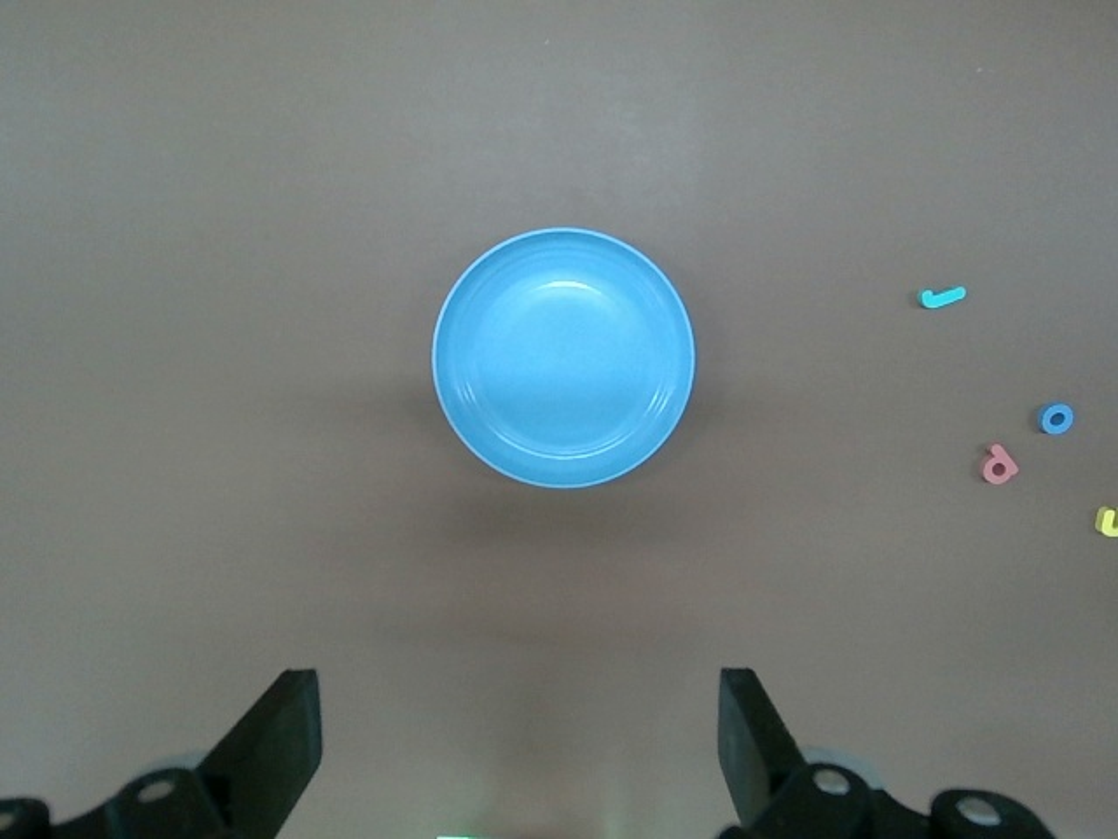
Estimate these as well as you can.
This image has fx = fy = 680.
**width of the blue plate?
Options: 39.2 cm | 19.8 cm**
19.8 cm

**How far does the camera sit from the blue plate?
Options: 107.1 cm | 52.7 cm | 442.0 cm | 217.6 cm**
52.7 cm

